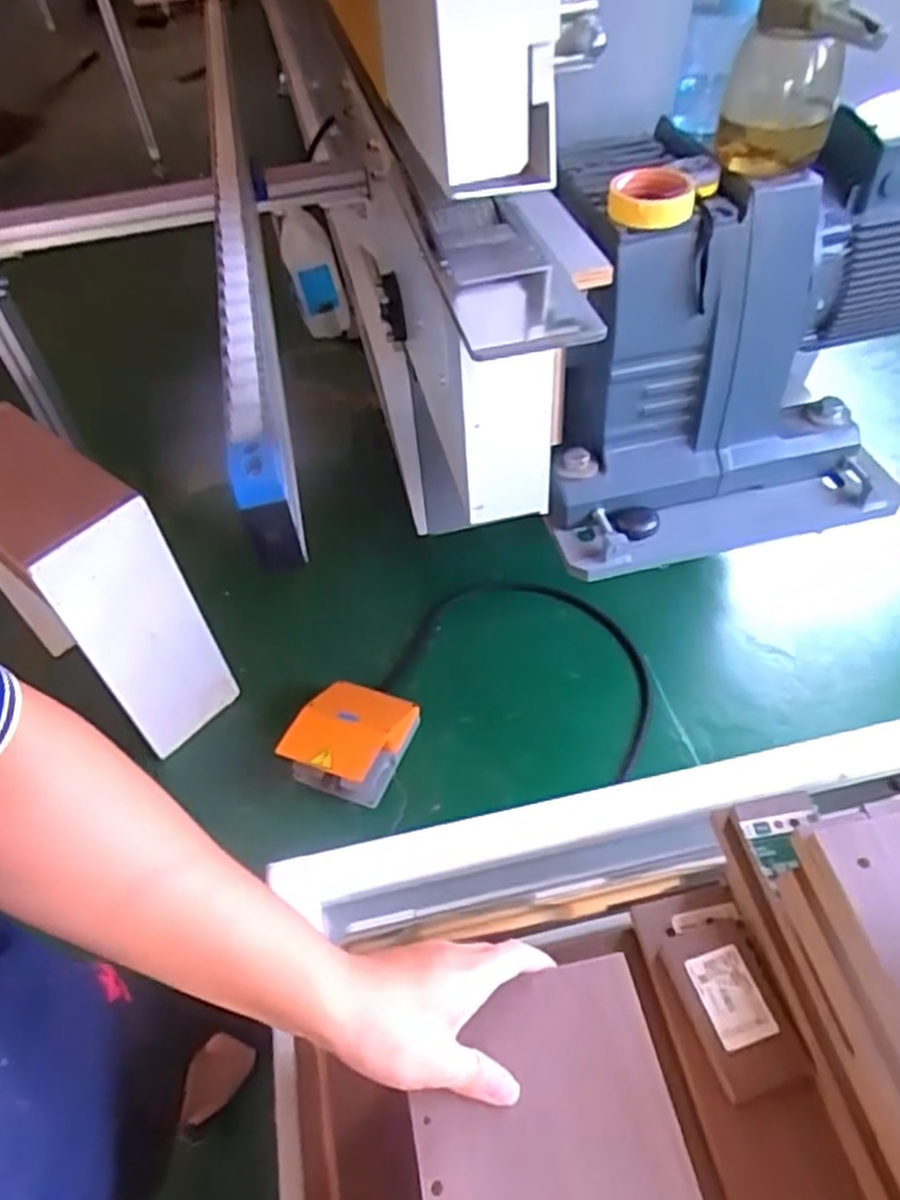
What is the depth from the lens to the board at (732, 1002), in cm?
54.9
